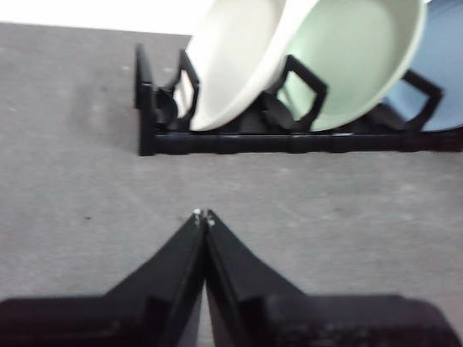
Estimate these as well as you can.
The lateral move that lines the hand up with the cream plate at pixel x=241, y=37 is 4.2cm right.
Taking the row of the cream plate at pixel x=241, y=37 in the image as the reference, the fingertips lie below it.
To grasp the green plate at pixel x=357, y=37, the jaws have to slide right.
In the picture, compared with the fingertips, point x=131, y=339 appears lower.
